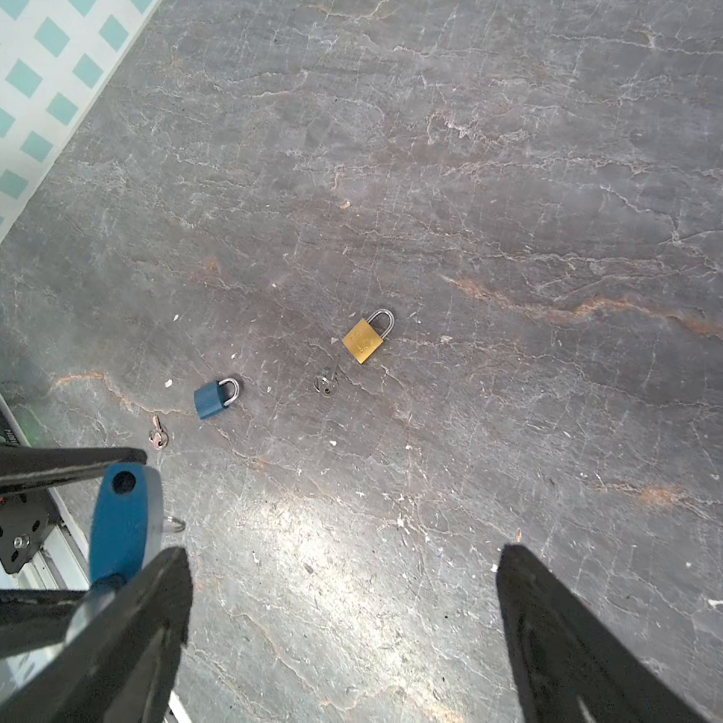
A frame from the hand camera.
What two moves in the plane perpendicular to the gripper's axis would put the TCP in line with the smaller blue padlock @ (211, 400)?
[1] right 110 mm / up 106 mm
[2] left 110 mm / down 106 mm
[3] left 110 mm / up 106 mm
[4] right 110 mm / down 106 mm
[2] left 110 mm / down 106 mm
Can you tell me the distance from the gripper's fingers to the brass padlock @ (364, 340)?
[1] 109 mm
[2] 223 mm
[2] 223 mm
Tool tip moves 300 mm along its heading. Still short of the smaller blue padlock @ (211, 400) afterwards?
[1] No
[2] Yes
[1] No
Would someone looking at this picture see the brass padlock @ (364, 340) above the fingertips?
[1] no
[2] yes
[2] yes
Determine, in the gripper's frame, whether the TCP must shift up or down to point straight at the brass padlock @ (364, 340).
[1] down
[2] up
[1] down
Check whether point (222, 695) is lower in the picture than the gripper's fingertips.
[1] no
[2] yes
[2] yes
